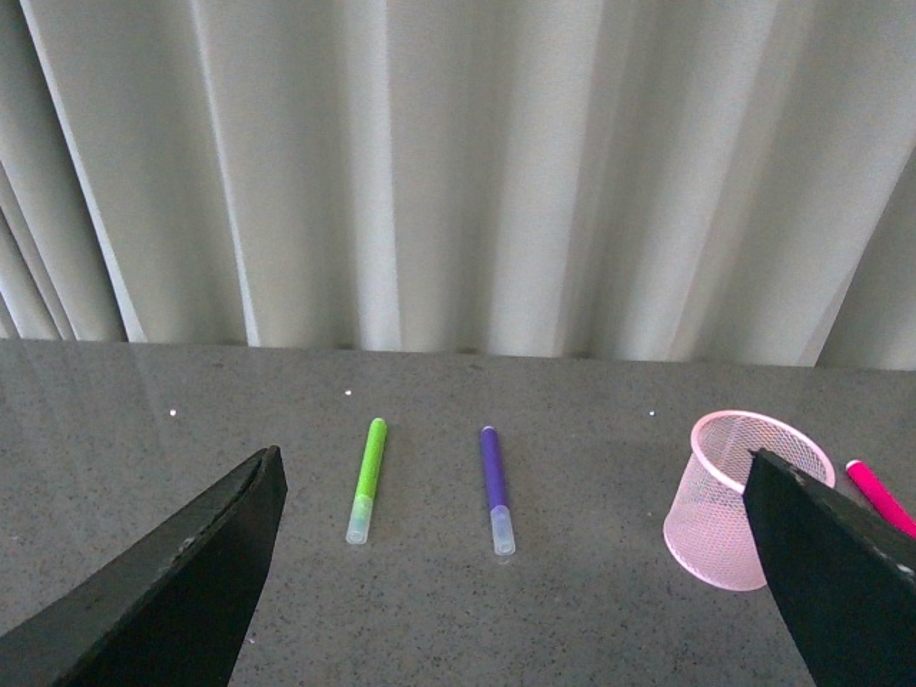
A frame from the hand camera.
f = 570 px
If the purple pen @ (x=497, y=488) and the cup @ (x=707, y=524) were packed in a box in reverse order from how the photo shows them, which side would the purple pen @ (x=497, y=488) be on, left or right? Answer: right
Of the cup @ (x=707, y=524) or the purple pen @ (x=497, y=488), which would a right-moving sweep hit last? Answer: the cup
